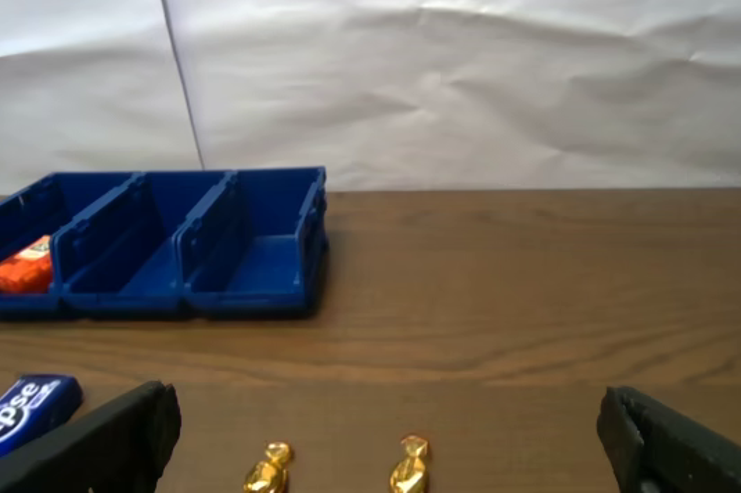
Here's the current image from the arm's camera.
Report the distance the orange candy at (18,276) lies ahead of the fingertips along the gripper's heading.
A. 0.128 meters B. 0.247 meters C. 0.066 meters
B
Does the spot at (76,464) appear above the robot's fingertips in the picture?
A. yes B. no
B
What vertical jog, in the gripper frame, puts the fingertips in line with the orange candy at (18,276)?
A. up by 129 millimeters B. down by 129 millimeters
B
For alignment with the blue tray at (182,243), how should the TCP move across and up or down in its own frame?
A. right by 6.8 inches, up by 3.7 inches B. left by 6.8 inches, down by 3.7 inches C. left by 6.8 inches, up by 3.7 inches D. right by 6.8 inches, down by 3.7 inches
B
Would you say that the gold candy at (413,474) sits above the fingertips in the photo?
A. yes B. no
B
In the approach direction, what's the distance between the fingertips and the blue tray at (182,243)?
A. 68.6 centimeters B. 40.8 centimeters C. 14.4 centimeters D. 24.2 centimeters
D
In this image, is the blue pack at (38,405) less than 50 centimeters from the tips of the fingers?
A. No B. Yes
B
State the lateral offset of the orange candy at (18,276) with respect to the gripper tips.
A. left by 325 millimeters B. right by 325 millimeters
A
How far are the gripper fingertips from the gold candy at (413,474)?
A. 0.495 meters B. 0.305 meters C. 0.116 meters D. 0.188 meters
D
